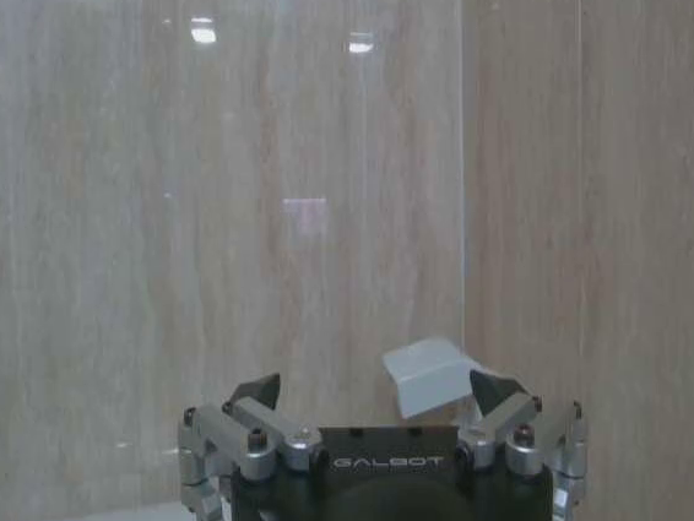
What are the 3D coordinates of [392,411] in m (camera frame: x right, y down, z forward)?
(0.069, 0.169, 0.593)

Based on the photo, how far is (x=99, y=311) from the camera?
541mm

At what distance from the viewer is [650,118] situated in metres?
0.316

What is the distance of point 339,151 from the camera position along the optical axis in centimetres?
59.6

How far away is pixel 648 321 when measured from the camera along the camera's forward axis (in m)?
0.317

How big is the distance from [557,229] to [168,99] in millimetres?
505

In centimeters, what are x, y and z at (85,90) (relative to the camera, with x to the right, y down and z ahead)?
(-34.2, -16.7, 53.6)

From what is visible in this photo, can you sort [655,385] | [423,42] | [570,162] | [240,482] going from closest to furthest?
[240,482]
[655,385]
[570,162]
[423,42]

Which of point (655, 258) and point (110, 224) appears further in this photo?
point (110, 224)

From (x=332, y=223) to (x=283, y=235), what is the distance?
0.072 m

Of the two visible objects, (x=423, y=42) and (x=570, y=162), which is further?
(x=423, y=42)

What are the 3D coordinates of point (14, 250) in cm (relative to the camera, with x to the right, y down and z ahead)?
(-42.4, -0.9, 52.4)

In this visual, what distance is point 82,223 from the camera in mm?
536

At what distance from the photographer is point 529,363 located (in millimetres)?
470

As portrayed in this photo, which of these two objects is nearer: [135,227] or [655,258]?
[655,258]

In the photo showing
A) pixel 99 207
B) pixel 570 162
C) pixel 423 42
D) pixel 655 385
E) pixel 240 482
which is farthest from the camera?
pixel 423 42

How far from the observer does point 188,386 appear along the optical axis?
22.06 inches

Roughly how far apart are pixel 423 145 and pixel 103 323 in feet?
1.612

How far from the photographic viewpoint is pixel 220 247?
1.855ft

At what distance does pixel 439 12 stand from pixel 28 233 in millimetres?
630

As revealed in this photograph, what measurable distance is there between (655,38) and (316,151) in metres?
0.403

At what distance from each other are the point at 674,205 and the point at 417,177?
357mm

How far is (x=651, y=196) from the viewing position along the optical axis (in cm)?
31.4
